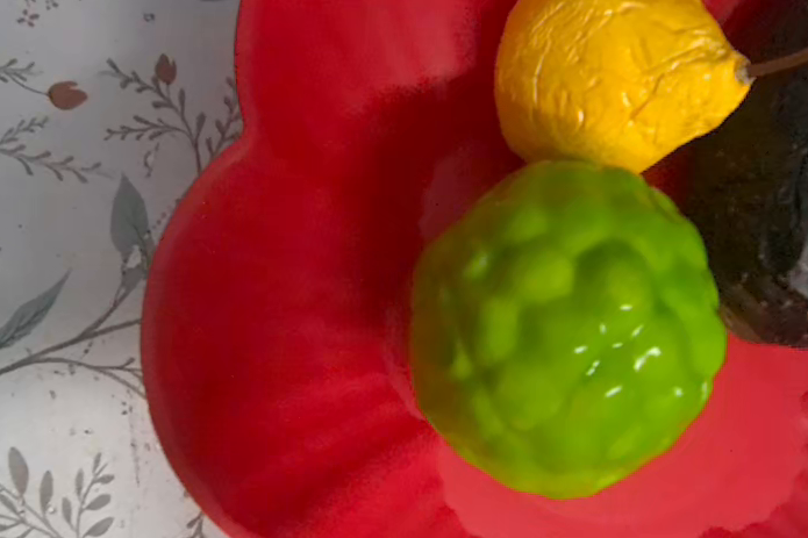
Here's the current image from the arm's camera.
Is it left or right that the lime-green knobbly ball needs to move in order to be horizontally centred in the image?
left

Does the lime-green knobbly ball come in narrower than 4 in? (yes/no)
Yes.

